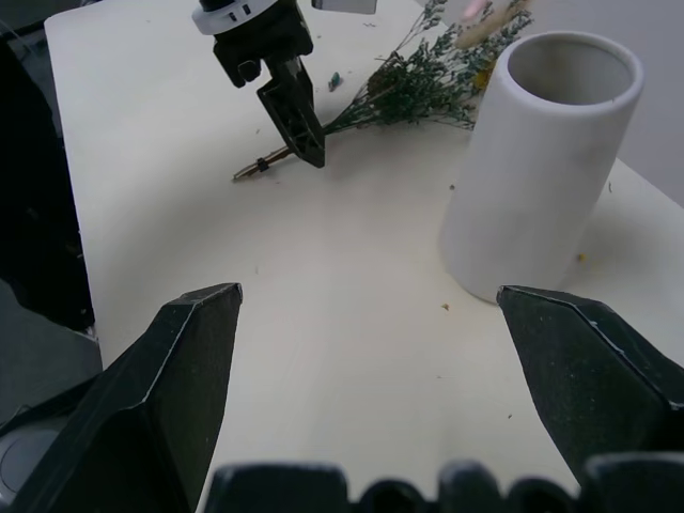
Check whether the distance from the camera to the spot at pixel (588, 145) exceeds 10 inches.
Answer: No.
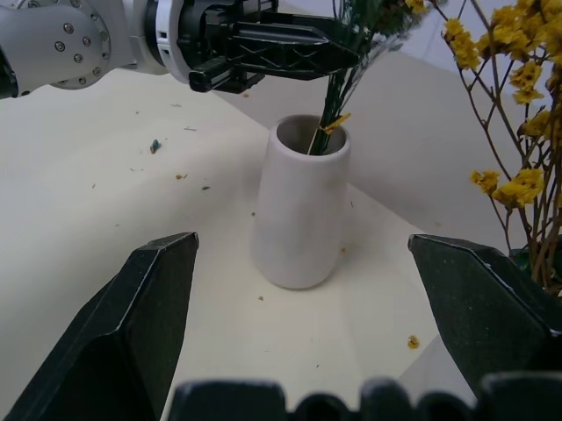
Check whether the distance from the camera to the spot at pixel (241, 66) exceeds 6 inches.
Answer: Yes.
